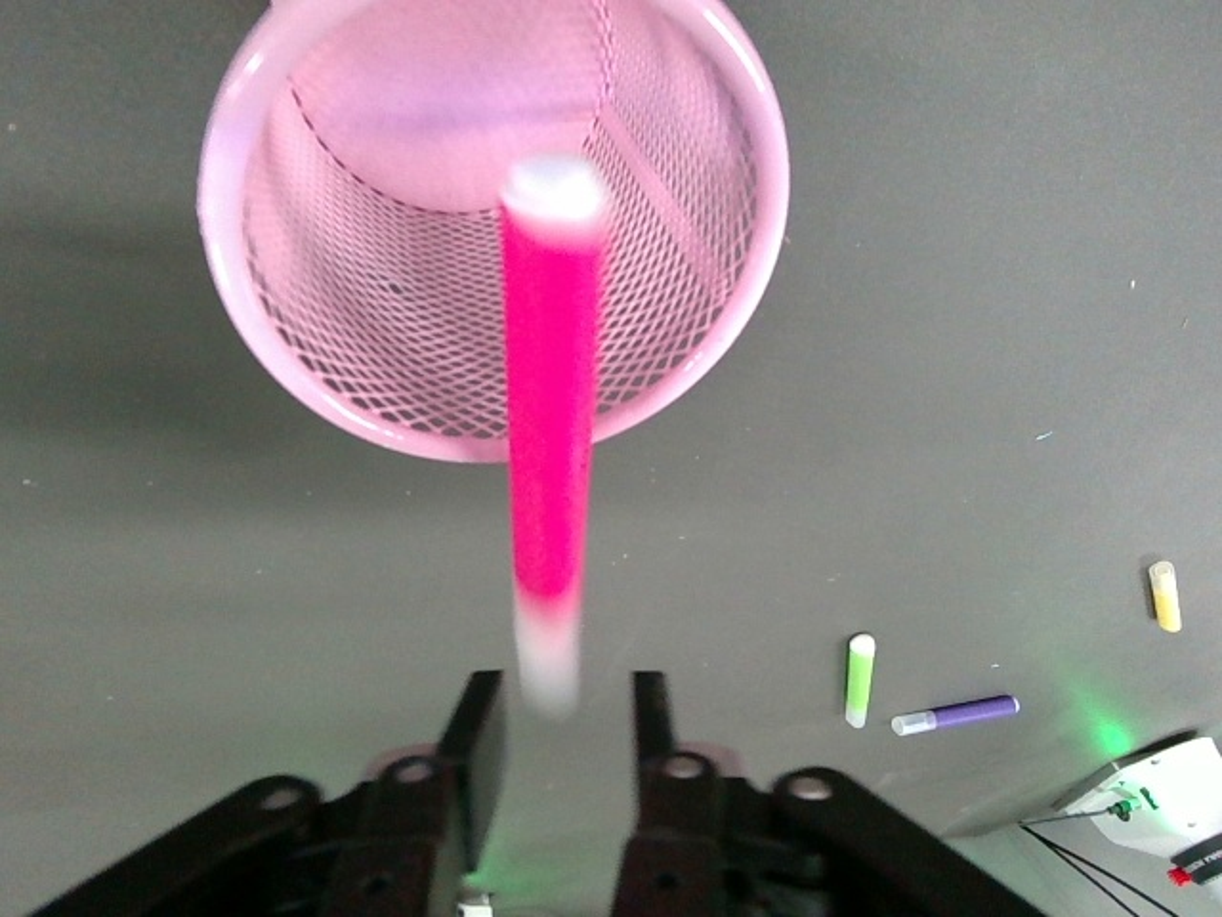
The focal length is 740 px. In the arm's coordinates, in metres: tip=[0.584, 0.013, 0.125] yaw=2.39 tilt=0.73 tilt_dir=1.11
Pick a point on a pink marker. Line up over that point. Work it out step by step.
Pink marker: at (554, 195)
Going straight down, the gripper lands at: (487, 390)
Error right in the picture ≈ 0.024 m
Error up in the picture ≈ 0.078 m
Picture right, in the arm's axes = (cos(yaw), sin(yaw)) = (cos(2.39), sin(2.39)) = (-0.731, 0.683)
Picture up, in the arm's axes = (-sin(yaw), cos(yaw)) = (-0.683, -0.731)
Move = error right × picture right + error up × picture up = 0.024 × (-0.731, 0.683) + 0.078 × (-0.683, -0.731) = (-0.071, -0.041) m
Target = tip + move = (0.584, 0.013) + (-0.071, -0.041) = (0.513, -0.028) m
Length of the move = √((-0.071)² + (-0.041)²) = 0.082 m
Already lined up (within 0.02 m)? 0.082 ≥ 0.02, so no
